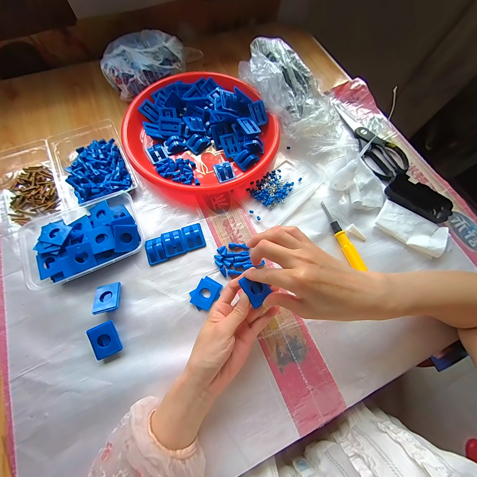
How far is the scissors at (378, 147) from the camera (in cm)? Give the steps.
Edge pixels: (334, 105), (409, 166)
Real size across the view: about 20.5 cm
Size in pixels = sqrt((409 - 334)^2 + (166 - 105)^2) = 97 px
Focal length: about 210 px
Depth = focal length * real size / size in pixels = 210 * 20.5 / 97 = 44.4 cm
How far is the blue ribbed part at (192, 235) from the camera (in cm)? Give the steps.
Edge pixels: (189, 225), (197, 249)
Real size across the view: about 4.3 cm
Size in pixels = sqrt((197 - 189)^2 + (249 - 225)^2) = 25 px
Depth = focal length * real size / size in pixels = 210 * 4.3 / 25 = 36.1 cm
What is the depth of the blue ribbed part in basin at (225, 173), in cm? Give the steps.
Edge pixels: (220, 163), (228, 181)
Real size across the view: about 3.8 cm
Size in pixels = sqrt((228 - 220)^2 + (181 - 163)^2) = 20 px
Depth = focal length * real size / size in pixels = 210 * 3.8 / 20 = 39.9 cm
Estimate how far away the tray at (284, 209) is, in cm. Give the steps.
Edge pixels: (312, 164), (256, 224)
Real size across the view: about 15.8 cm
Size in pixels = sqrt((312 - 256)^2 + (224 - 164)^2) = 82 px
Depth = focal length * real size / size in pixels = 210 * 15.8 / 82 = 40.5 cm
